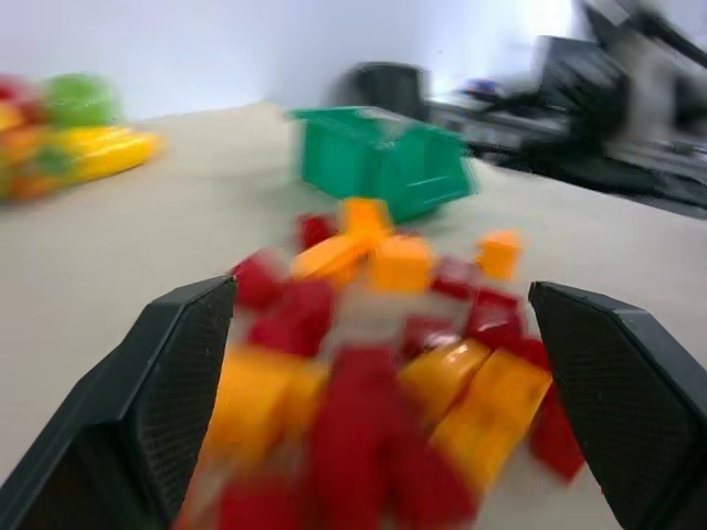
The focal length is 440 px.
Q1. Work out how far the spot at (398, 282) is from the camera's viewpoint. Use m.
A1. around 0.318 metres

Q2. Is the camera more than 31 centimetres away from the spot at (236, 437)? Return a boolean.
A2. false

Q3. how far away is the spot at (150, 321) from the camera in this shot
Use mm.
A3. around 72 millimetres

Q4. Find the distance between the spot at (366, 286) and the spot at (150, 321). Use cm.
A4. around 25.5 centimetres

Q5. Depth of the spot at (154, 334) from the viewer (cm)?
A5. around 6.8 centimetres

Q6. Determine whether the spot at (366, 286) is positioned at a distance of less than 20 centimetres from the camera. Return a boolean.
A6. false

